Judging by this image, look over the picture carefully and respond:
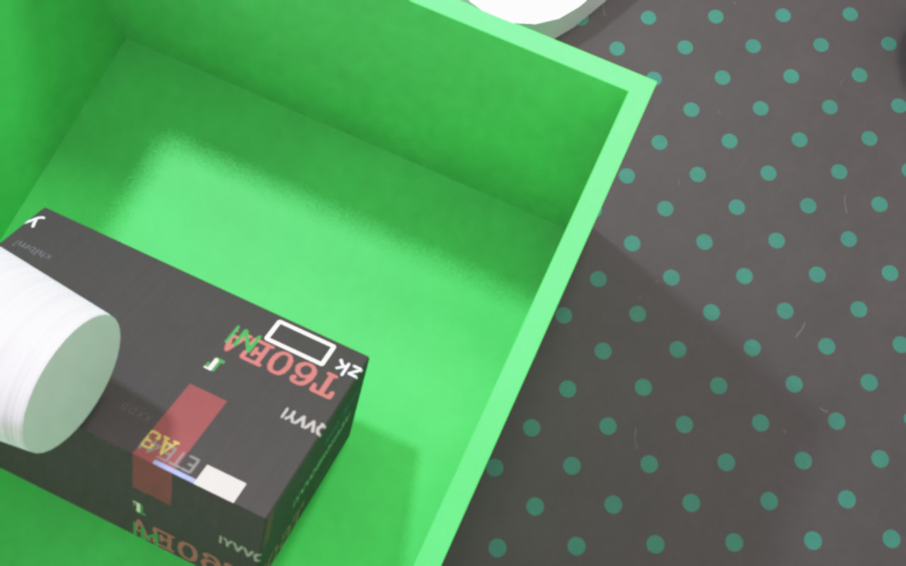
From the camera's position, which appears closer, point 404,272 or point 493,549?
point 493,549

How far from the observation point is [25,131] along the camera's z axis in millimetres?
496

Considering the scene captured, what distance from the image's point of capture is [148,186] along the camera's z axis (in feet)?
1.721

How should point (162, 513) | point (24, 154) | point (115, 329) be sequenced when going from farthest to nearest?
point (24, 154)
point (162, 513)
point (115, 329)

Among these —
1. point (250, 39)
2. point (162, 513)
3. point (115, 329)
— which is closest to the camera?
point (115, 329)

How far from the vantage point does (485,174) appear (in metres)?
0.498

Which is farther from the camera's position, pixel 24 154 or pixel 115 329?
pixel 24 154

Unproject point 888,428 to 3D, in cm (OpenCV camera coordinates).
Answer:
(22.9, 7.6, 49.3)

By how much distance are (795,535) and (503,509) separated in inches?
5.88

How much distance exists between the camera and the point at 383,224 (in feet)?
1.703

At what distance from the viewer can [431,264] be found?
20.20 inches

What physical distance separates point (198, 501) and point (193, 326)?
85 millimetres

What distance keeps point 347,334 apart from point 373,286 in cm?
2.9

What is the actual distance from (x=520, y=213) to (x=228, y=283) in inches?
6.48

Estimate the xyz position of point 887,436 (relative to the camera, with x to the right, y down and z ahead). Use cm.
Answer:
(22.8, 8.1, 49.2)

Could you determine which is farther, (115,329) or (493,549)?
(493,549)

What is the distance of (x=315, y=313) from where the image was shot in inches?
19.89

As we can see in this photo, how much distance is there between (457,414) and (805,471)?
183mm

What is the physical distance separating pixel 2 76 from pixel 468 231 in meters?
0.248

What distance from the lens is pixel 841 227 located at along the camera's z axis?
523mm

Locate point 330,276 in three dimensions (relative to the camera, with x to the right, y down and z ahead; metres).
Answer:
(-0.066, -0.004, 0.511)

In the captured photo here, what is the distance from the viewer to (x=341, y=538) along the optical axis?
0.474 m

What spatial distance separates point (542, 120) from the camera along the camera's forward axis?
0.412 meters
